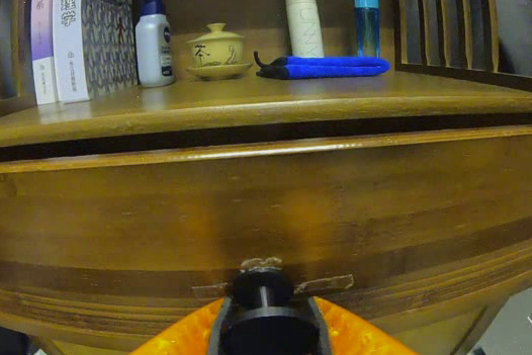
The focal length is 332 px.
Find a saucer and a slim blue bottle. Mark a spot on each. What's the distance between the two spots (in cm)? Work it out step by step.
Saucer: at (219, 72), depth: about 38.4 cm
Slim blue bottle: at (366, 22), depth: about 40.1 cm
Gap across the image: about 21.5 cm
Depth gap = 40.1 - 38.4 = 1.7 cm
Total distance = sqrt(gap across the image^2 + depth gap^2) = sqrt(21.5^2 + 1.7^2) = 21.6 cm
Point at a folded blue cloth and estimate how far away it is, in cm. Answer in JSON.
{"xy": [324, 67], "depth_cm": 34.2}
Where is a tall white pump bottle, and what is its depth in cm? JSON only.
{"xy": [302, 10], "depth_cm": 39.4}
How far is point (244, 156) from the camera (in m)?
0.123
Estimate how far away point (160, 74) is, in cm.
36.9
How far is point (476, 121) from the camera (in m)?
0.198
